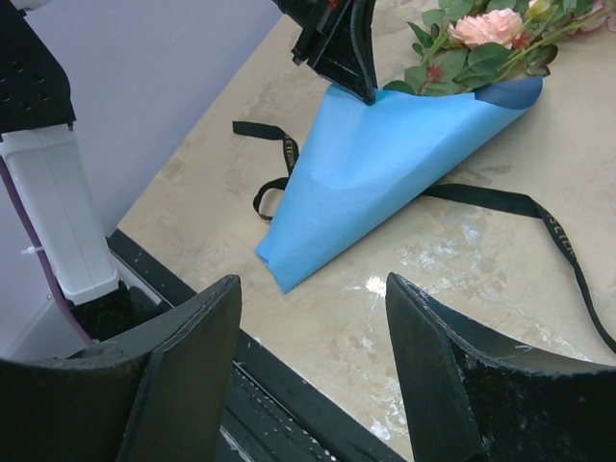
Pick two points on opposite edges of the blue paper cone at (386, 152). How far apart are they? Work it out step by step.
True span ≈ 16.4 cm
Edges: (334, 86), (418, 193)
Span in the image = √((418 − 334)² + (193 − 86)²) = 136 px
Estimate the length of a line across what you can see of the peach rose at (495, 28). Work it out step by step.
True span ≈ 8.8 cm
Edges: (449, 28), (522, 28)
Span in the image = 522 − 449 = 73 px
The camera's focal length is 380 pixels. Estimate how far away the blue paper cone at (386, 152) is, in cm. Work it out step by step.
Depth = focal length × true span / span in the image = 380 × 16.4 / 136 = 45.8 cm
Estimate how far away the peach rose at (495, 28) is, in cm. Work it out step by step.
Depth = focal length × true span / span in the image = 380 × 8.8 / 73 = 45.8 cm
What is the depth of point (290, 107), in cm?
65.5
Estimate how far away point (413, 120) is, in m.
0.408
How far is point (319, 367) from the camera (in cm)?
43.3
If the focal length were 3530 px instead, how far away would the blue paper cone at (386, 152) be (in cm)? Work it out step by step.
Depth = focal length × true span / span in the image = 3530 × 16.4 / 136 = 425.7 cm
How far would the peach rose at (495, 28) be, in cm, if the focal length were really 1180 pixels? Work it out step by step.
Depth = focal length × true span / span in the image = 1180 × 8.8 / 73 = 142.2 cm
